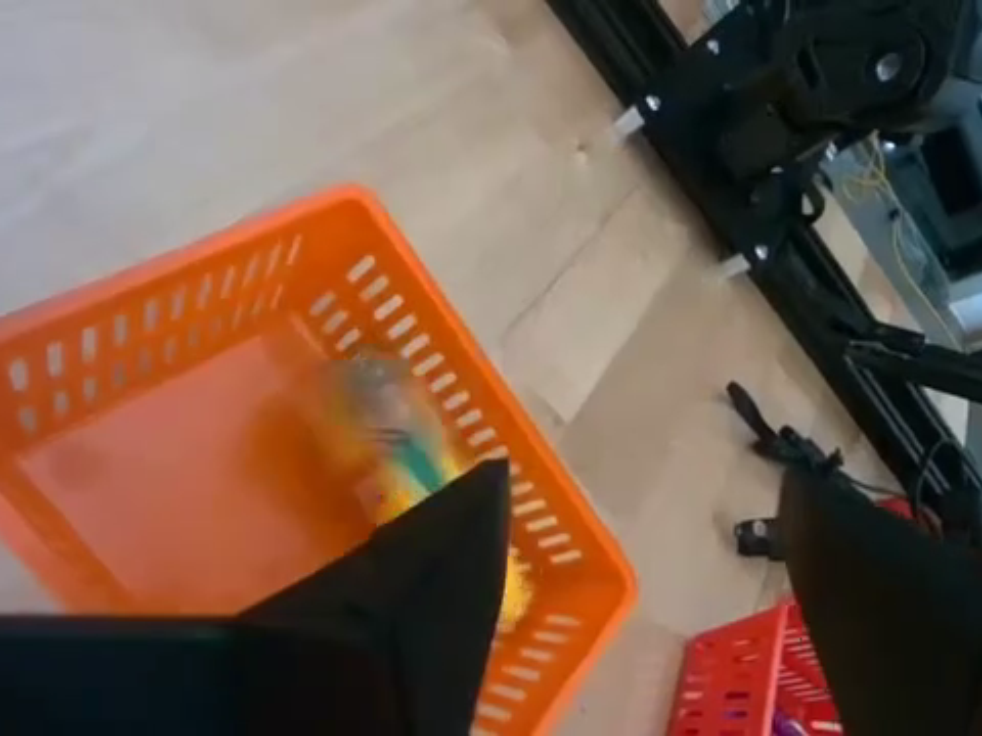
How far to the left or right of where the gripper is pointing is the yellow packet @ [393, 438]?
(a) 73 millimetres left (b) 73 millimetres right
a
How far is the yellow packet @ [393, 438] from where the picture was taken?
(a) 1774 millimetres (b) 225 millimetres (c) 892 millimetres (d) 448 millimetres
b
